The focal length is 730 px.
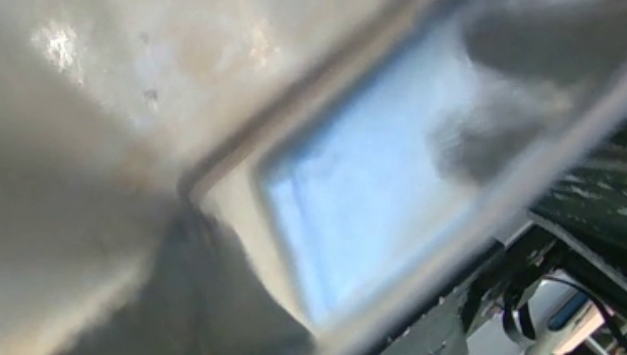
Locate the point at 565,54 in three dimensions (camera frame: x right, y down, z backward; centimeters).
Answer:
(5.4, -2.7, -16.5)

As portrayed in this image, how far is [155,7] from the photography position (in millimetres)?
100

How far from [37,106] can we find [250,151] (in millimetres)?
53

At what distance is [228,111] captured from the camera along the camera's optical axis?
0.430ft

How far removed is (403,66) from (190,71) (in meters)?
0.059

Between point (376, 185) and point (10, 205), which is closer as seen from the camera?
point (10, 205)

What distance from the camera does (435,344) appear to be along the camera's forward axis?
1.392 feet

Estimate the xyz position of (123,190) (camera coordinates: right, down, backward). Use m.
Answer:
(-0.033, 0.002, -0.123)

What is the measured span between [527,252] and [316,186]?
297mm

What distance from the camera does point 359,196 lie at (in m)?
0.180

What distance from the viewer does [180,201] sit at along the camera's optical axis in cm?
14.0

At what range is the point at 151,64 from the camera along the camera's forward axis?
0.108 meters

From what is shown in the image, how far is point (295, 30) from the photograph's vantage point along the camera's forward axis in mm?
130

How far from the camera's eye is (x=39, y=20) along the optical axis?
0.284 feet

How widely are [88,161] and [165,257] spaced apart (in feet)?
0.082

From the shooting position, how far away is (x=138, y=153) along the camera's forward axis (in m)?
0.120

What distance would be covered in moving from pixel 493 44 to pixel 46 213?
11.2 cm

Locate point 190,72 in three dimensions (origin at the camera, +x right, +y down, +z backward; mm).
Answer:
(-20, -17, -116)

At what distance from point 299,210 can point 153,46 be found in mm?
67
